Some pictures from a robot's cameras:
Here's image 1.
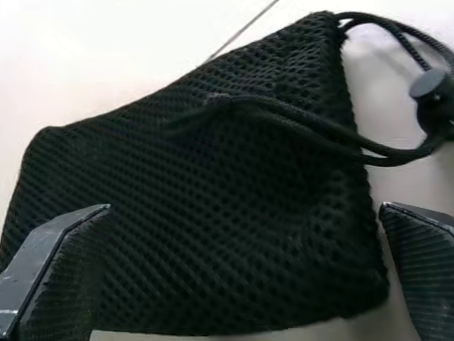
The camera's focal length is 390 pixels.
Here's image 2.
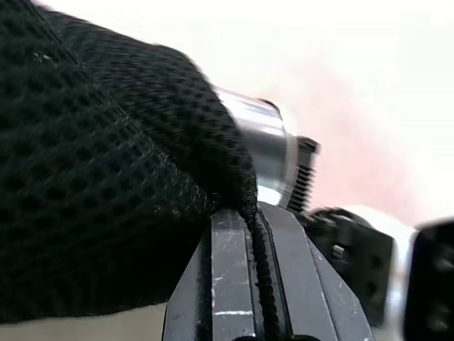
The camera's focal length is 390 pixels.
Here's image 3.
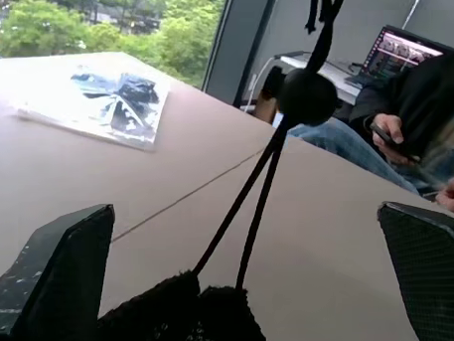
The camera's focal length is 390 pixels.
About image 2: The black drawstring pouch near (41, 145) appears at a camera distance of 6 centimetres.
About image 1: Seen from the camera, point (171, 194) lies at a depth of 13 centimetres.
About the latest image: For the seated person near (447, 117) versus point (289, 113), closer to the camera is point (289, 113).
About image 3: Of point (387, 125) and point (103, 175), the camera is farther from point (387, 125).
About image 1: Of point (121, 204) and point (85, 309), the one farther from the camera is point (121, 204).
